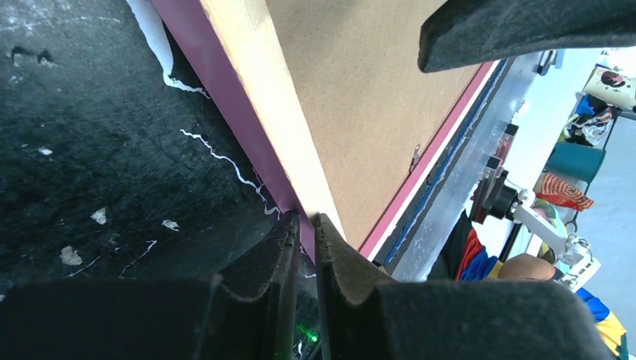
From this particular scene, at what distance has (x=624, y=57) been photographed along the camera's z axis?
7.761 ft

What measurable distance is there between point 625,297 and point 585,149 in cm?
95.6

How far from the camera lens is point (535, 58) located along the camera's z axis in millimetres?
760

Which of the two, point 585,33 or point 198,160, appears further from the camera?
point 198,160

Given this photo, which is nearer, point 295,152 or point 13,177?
point 13,177

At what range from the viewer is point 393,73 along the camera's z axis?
0.18 m

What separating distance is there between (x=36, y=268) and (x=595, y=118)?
3.15 meters

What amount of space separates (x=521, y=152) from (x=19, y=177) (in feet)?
8.91

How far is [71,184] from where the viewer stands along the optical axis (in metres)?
0.08

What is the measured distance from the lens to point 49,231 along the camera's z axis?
0.258 ft

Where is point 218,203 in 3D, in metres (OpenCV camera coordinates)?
(-0.035, 0.008, 0.123)

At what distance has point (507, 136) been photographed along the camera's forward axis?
0.91 meters

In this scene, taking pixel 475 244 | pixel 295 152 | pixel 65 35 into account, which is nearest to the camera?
pixel 65 35

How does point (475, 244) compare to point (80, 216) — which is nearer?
point (80, 216)

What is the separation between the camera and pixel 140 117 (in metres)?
0.09

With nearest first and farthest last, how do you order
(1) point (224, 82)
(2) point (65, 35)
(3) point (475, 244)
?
(2) point (65, 35), (1) point (224, 82), (3) point (475, 244)

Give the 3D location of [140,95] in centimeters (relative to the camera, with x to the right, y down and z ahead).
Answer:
(-4.3, -2.0, 8.3)

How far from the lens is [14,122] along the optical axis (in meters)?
0.07

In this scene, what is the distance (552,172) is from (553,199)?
0.21m

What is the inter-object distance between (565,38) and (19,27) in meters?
0.10

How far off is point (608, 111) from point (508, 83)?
2.54 metres

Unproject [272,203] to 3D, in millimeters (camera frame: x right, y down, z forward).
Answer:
(-20, 10, 152)

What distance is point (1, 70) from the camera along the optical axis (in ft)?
0.20
